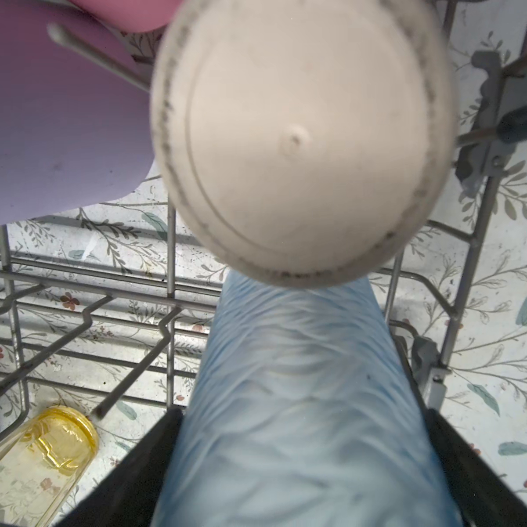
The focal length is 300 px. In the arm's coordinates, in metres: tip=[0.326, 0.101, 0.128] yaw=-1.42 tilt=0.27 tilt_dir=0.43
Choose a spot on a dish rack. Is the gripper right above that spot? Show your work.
Dish rack: at (163, 330)
Spot straight below the gripper: (314, 294)
Offset right in the image ≈ -0.115 m
Offset up in the image ≈ -0.029 m
Image right, in the arm's axes = (cos(yaw), sin(yaw)) = (cos(-1.42), sin(-1.42)) = (0.150, -0.989)
Image up, in the arm's axes = (-sin(yaw), cos(yaw)) = (0.989, 0.150)
Move = offset right * image right + offset up * image up = -0.115 * (0.150, -0.989) + (-0.029) * (0.989, 0.150) = (-0.046, 0.109) m
Goal = tip + move = (0.326, 0.101) + (-0.046, 0.109) = (0.280, 0.210) m
Length of the move = sqrt((-0.046)^2 + 0.109^2) = 0.118 m
Lined up (within 0.02 m)? 0.118 >= 0.02, so no
